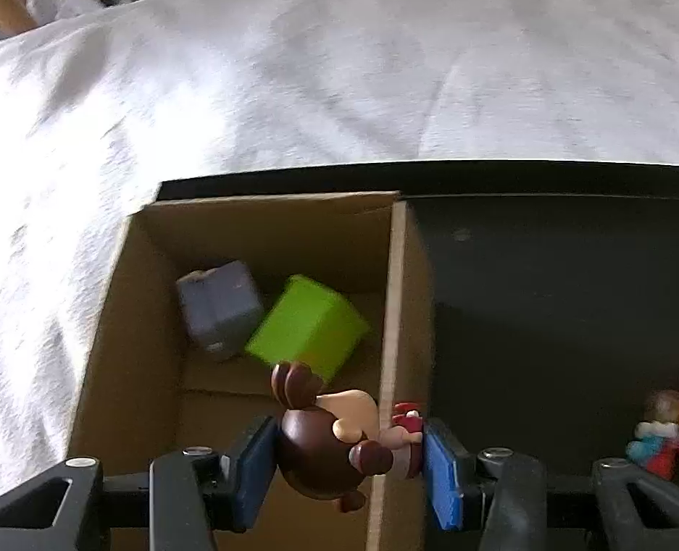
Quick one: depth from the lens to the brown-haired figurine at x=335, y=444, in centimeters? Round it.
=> Along the camera's viewing axis, the brown-haired figurine at x=335, y=444 is 12 cm out.
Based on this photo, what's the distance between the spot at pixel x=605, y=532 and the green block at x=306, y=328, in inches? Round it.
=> Going straight from the spot at pixel x=605, y=532 to the green block at x=306, y=328 covers 8 in.
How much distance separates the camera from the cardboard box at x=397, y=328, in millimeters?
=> The distance from the camera to the cardboard box at x=397, y=328 is 217 mm.
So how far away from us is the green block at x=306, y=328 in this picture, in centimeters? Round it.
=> In camera coordinates, the green block at x=306, y=328 has a depth of 27 cm.
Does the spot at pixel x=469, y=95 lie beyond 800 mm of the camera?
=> no
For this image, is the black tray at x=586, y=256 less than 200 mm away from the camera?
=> no
